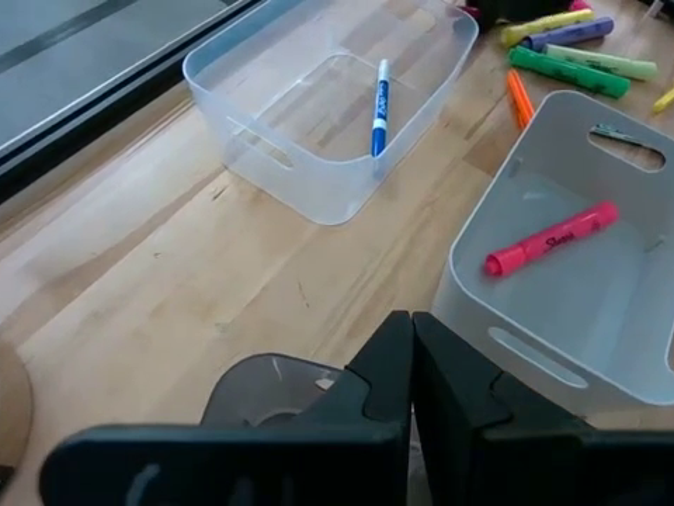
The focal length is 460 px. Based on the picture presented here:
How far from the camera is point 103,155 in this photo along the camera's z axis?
0.364m

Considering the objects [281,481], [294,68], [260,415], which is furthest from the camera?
[294,68]

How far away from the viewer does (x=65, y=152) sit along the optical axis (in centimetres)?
35.6

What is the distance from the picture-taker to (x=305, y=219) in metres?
0.345

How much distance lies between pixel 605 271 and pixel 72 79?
1779 millimetres

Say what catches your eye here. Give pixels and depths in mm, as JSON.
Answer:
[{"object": "blue marker", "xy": [382, 104], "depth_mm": 393}]

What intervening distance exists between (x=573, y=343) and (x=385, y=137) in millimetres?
215

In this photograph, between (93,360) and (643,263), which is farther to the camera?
(643,263)

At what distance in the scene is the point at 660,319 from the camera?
268mm

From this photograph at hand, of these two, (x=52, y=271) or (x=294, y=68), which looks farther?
(x=294, y=68)

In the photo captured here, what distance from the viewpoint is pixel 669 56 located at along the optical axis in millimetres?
479

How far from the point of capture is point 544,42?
17.94 inches

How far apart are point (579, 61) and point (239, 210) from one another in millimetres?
372

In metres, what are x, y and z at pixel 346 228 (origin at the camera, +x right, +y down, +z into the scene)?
(0.008, -0.018, 0.343)

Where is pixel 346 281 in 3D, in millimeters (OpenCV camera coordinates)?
(7, 20, 321)

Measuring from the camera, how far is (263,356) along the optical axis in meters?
0.207

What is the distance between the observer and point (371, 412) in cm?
6.0

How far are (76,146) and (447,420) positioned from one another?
0.375 meters
